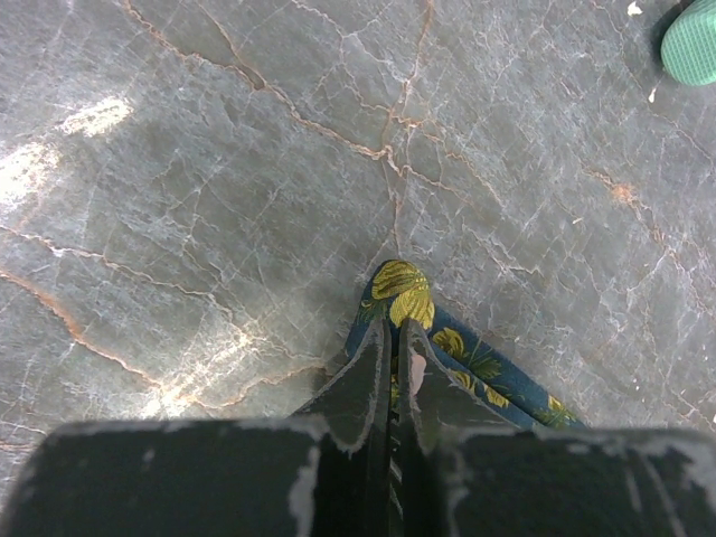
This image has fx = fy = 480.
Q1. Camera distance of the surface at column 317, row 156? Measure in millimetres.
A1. around 191 mm

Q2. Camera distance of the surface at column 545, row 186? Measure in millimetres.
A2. around 239 mm

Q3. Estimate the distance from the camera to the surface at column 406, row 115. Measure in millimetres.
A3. around 202 mm

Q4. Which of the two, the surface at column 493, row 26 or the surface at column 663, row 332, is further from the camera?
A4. the surface at column 663, row 332

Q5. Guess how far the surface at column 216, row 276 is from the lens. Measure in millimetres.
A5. around 186 mm

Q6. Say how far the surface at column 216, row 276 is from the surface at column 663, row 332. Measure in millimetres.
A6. around 287 mm

